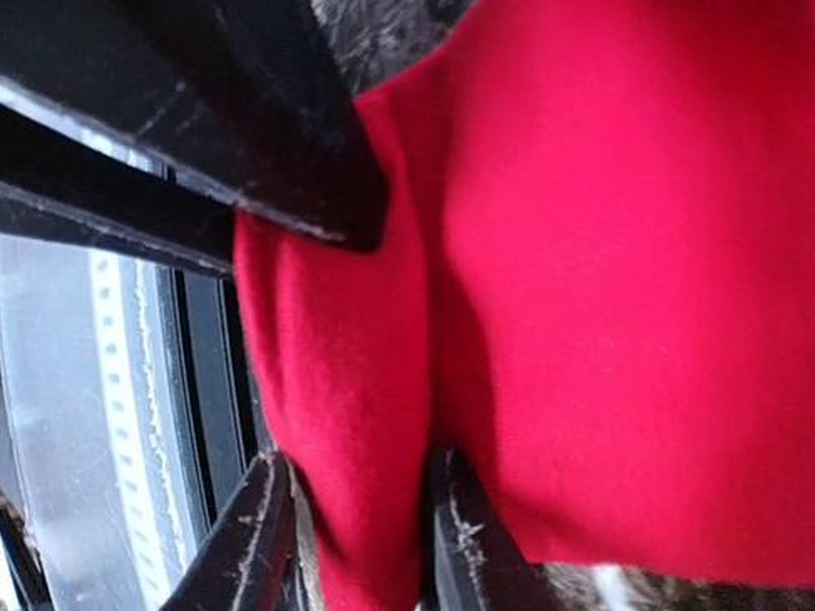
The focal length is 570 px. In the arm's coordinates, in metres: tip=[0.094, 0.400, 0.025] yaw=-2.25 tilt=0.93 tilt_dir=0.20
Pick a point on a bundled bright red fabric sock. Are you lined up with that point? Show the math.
Bundled bright red fabric sock: pixel (631, 295)
Where the gripper would land, going straight down: (364, 485)
Offset right in the image ≈ 0.032 m
Offset up in the image ≈ 0.030 m
Image right, in the arm's axes = (cos(yaw), sin(yaw)) = (cos(-2.25), sin(-2.25)) = (-0.628, -0.778)
Image up, in the arm's axes = (-sin(yaw), cos(yaw)) = (0.778, -0.628)
Move = offset right * image right + offset up * image up = 0.032 * (-0.628, -0.778) + 0.030 * (0.778, -0.628) = (0.003, -0.044) m
Target = tip + move = (0.094, 0.400) + (0.003, -0.044) = (0.097, 0.356) m
Distance to move = sqrt(0.003^2 + (-0.044)^2) = 0.044 m
Lined up (within 0.02 m)? 0.044 >= 0.02, so no
